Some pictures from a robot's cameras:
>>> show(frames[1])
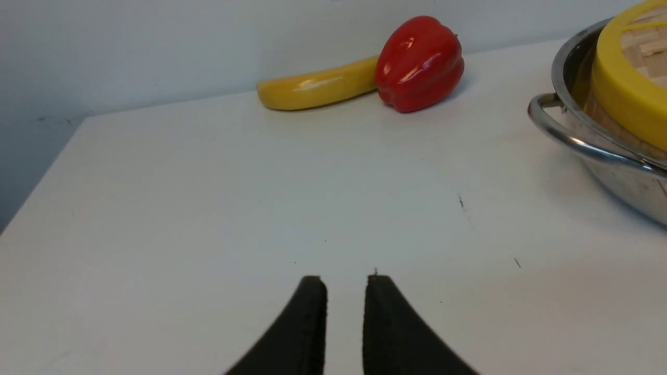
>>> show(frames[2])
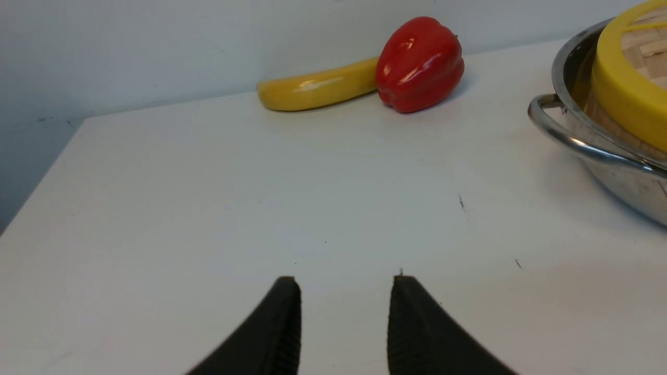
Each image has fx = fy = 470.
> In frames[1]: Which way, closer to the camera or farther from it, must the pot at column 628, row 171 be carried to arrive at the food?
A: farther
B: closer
A
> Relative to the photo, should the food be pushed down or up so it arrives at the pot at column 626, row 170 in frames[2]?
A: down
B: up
A
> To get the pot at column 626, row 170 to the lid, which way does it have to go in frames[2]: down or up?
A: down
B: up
B
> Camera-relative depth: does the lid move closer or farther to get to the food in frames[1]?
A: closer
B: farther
B
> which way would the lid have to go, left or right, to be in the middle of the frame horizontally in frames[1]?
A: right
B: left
B
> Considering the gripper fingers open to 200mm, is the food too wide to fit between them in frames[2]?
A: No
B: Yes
A
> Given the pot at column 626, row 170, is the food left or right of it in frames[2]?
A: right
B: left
B
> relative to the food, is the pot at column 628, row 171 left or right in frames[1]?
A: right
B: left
A
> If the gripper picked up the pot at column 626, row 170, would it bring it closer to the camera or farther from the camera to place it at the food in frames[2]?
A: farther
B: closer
A
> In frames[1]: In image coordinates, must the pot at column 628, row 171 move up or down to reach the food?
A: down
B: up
B
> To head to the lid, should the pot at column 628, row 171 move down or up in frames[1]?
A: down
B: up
B
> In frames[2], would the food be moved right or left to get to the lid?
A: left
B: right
B
